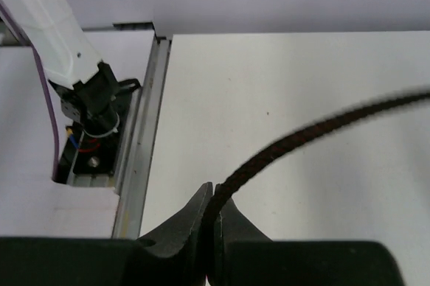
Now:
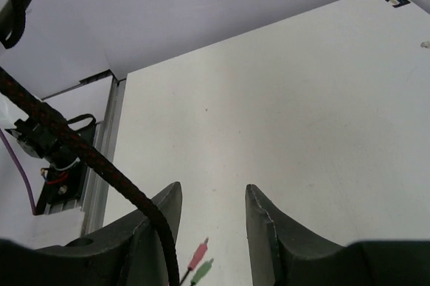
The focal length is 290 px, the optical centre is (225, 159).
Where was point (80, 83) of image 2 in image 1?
[113, 27]
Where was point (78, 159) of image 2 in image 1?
[115, 130]
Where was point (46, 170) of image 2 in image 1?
[72, 130]
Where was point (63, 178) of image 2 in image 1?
[94, 148]
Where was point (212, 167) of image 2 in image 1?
[272, 185]
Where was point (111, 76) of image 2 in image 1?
[152, 31]
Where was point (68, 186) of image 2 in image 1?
[101, 160]
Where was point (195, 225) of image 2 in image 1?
hidden
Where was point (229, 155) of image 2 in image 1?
[292, 176]
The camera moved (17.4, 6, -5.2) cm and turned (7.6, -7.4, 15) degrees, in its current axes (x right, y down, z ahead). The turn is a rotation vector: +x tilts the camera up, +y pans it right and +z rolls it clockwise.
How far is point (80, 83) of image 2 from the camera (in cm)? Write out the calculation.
In image 1: (113, 27)
Lens distortion: small
Corrected for the turn = (113, 27) rotated by (-7.6, 7.4, -15) degrees = (135, 101)
Shift in x = 135 - 80 = 55 px
Pixels from centre = 135 - 225 = -90 px
Depth = (focal length * move right - pixels from centre * move ahead) / shift = (290 * 17.4 - (-90) * (-5.2)) / 55 = (5046 - 468) / 55 = 4578 / 55 = 83.2 cm
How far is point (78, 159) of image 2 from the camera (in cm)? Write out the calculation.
In image 1: (115, 130)
Lens distortion: small
Corrected for the turn = (115, 130) rotated by (-7.6, 7.4, -15) degrees = (157, 192)
Shift in x = 157 - 78 = 79 px
Pixels from centre = 157 - 225 = -68 px
Depth = (focal length * move right - pixels from centre * move ahead) / shift = (290 * 17.4 - (-68) * (-5.2)) / 79 = (5046 - 353.6) / 79 = 4692.4 / 79 = 59.4 cm
